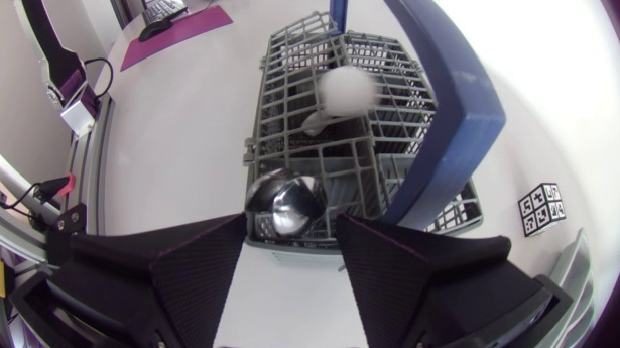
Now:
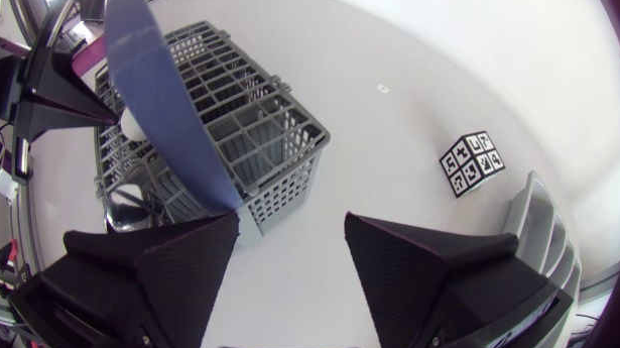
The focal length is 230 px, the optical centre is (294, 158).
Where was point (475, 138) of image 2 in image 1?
[549, 187]
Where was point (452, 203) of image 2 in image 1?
[520, 241]
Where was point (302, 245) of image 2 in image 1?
hidden
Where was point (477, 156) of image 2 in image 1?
[549, 203]
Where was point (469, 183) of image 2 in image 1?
[538, 224]
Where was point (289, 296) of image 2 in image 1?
hidden
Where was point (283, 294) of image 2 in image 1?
hidden
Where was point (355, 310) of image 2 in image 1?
hidden
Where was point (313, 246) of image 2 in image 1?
hidden
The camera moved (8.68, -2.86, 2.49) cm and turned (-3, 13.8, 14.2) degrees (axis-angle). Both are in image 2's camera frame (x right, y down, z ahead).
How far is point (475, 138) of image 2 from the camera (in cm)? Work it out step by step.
Match in image 1: (549, 187)
Lens distortion: too large to triangulate
Estimated depth ≈ 22.1 cm
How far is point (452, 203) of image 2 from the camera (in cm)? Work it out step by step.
Match in image 1: (520, 241)
Lens distortion: too large to triangulate
Estimated depth ≈ 24.1 cm
